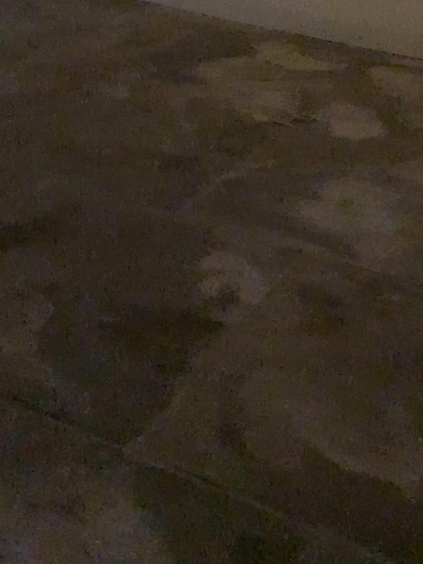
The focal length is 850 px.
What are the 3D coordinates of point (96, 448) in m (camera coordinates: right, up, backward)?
(-0.26, -0.38, -2.02)

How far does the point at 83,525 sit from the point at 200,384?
0.50 meters

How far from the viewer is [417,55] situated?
4.40 meters

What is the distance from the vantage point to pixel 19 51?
4.25 meters

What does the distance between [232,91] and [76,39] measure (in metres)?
1.03

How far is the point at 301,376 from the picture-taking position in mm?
2244

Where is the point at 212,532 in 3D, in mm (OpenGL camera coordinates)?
(5, -515, -1829)

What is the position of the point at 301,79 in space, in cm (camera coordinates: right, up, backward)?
(44, 99, -409)

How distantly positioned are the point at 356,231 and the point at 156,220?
685 mm

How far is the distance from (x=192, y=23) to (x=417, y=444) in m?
3.35

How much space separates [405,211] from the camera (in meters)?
3.00

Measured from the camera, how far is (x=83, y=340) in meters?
2.35

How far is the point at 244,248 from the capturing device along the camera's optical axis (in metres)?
2.77

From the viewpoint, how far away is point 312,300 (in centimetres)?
253

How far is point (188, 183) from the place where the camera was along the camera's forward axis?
3139 mm

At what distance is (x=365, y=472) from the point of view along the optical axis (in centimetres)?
197
